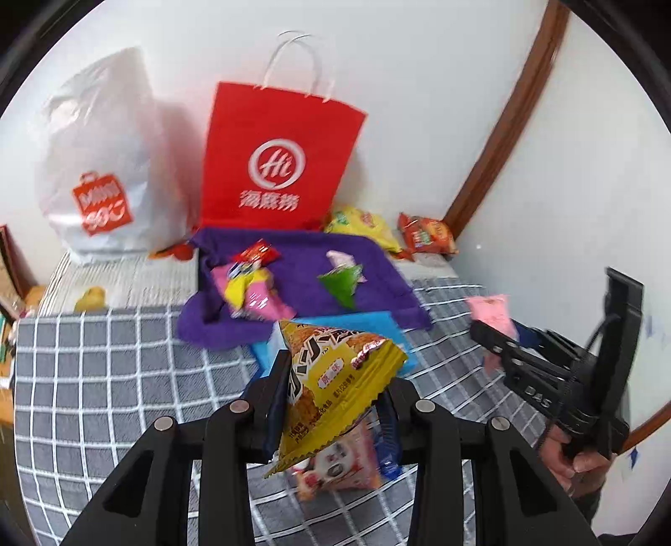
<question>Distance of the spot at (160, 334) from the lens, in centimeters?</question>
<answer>26.1 cm.</answer>
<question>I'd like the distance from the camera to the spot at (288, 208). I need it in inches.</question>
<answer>16.7 in.</answer>
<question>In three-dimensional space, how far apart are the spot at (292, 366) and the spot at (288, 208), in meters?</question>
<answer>0.373 m.</answer>
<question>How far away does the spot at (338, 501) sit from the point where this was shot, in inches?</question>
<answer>7.6 in.</answer>
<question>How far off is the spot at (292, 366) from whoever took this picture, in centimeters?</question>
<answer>9.8 cm.</answer>
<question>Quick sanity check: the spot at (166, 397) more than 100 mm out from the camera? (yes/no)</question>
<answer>Yes.</answer>
